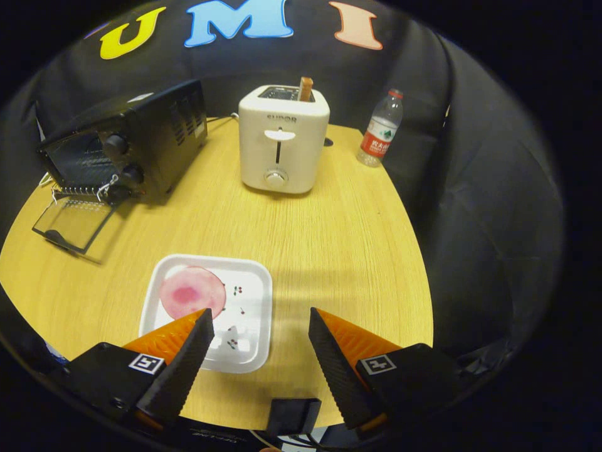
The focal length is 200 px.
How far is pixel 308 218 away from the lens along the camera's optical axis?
320 mm

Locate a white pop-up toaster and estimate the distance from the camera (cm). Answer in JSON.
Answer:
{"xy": [283, 139], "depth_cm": 22.6}

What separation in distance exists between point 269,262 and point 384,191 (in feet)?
0.99

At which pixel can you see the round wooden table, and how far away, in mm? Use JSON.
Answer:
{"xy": [337, 252], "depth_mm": 285}

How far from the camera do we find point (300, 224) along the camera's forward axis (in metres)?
0.31

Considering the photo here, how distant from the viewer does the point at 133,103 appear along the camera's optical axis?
146mm

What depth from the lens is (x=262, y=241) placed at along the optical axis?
10.89 inches

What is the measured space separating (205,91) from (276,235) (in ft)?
2.02

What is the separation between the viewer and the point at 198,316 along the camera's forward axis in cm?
11.4

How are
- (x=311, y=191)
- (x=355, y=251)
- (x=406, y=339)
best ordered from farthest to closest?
(x=311, y=191), (x=355, y=251), (x=406, y=339)

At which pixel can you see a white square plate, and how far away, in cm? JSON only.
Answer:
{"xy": [249, 301], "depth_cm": 21.0}

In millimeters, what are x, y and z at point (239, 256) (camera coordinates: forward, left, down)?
(253, 80, 46)

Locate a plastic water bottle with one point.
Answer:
(380, 129)

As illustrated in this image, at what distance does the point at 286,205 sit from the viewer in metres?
0.33

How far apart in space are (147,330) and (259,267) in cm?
16.8

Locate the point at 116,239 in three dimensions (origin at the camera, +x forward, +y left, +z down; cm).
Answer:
(22.5, 29.7, 2.4)

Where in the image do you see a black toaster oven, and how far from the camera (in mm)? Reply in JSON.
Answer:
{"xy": [130, 147], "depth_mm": 174}

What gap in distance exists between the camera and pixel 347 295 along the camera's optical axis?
23.9 centimetres

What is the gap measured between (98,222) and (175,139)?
23.8 cm

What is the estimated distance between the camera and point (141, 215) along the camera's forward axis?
0.27 metres

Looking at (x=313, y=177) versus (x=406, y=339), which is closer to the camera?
(x=406, y=339)

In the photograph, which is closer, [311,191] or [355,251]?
[355,251]
